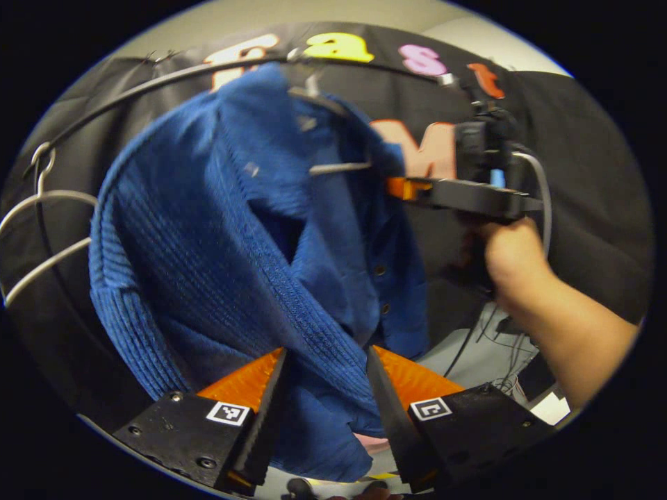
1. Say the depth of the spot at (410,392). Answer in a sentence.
In camera coordinates, the spot at (410,392) has a depth of 76 millimetres.
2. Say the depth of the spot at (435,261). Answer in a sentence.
In camera coordinates, the spot at (435,261) has a depth of 713 millimetres.
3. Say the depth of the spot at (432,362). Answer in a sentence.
In camera coordinates, the spot at (432,362) has a depth of 1088 millimetres.
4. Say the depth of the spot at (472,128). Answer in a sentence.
In camera coordinates, the spot at (472,128) has a depth of 160 millimetres.
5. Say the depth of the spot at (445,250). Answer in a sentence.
In camera coordinates, the spot at (445,250) has a depth of 711 millimetres.
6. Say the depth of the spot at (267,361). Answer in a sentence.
In camera coordinates, the spot at (267,361) has a depth of 115 millimetres.
